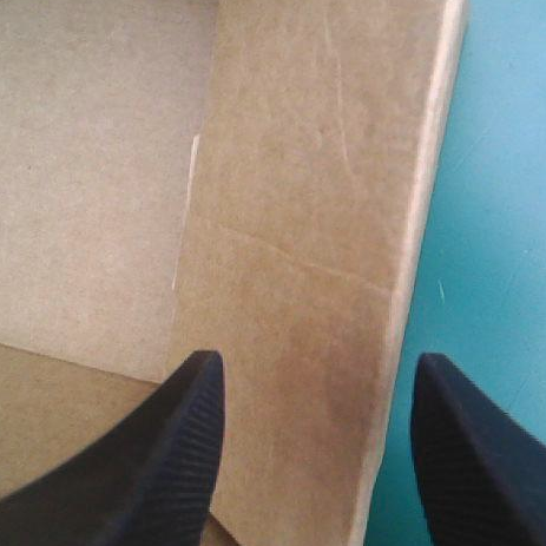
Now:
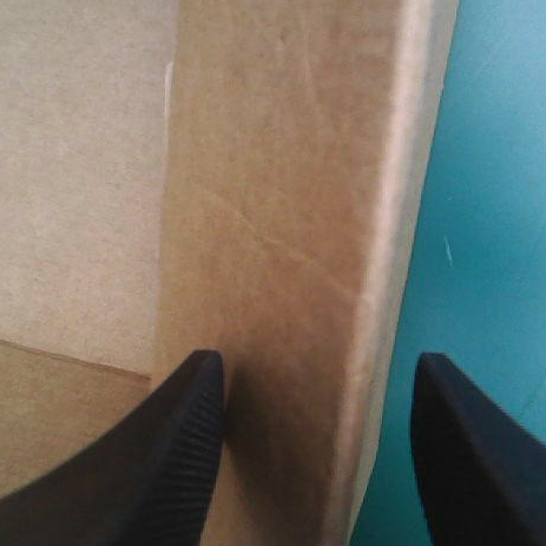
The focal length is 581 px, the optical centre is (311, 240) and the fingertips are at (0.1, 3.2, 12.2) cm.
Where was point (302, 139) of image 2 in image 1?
[340, 197]
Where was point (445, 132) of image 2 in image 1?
[438, 200]
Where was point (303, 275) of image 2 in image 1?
[343, 284]
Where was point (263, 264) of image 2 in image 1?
[302, 282]
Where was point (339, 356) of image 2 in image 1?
[377, 331]
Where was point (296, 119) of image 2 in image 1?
[334, 184]
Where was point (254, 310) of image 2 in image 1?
[293, 314]
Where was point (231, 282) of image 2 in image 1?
[267, 298]
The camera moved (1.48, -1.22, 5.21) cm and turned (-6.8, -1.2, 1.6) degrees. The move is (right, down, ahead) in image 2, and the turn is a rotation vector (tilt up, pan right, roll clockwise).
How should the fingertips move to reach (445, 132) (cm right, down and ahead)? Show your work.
Same point in image 1: (438, 200)
Lens distortion: small
Without the rotation = (438, 200) rotated by (6.8, 1.2, -1.6) degrees = (451, 126)
Shift in x = 451 - 445 = 6 px, too small to triangulate
Depth by eye: about 17.8 cm
Right of the camera = (x - centre x) * depth / focal length = (445 - 311) * 17.8 / 581 = 4.1 cm
Down from the camera = (y - centre y) * depth / focal length = (132 - 240) * 17.8 / 581 = -3.3 cm
Offset = (right, down, depth) - fingertips = (4.1, -3.3, 17.8) - (0.1, 3.2, 12.2) = (4.0, -6.5, 5.6) cm
Would the fingertips close on that exact spot? no
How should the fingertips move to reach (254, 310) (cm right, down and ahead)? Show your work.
Same point in image 1: (293, 314)
Lens distortion: small
Without the rotation = (293, 314) rotated by (6.8, 1.2, -1.6) degrees = (306, 245)
Shift in y = 245 - 310 = -65 px
Pixels from centre = 245 - 240 = 5 px
Depth = (focal length * move down - pixels from centre * move ahead) / shift = (581 * (-1.22) - 5 * 5.21) / (-65) = (-708.82 - 26.05) / (-65) = -734.87 / (-65) = 11.3 cm
Right of the camera = (x - centre x) * depth / focal length = (254 - 311) * 11.3 / 581 = -1.1 cm
Down from the camera = (y - centre y) * depth / focal length = (310 - 240) * 11.3 / 581 = 1.4 cm
Offset = (right, down, depth) - fingertips = (-1.1, 1.4, 11.3) - (0.1, 3.2, 12.2) = (-1.2, -1.8, -0.9) cm
Would the fingertips close on that exact spot? no
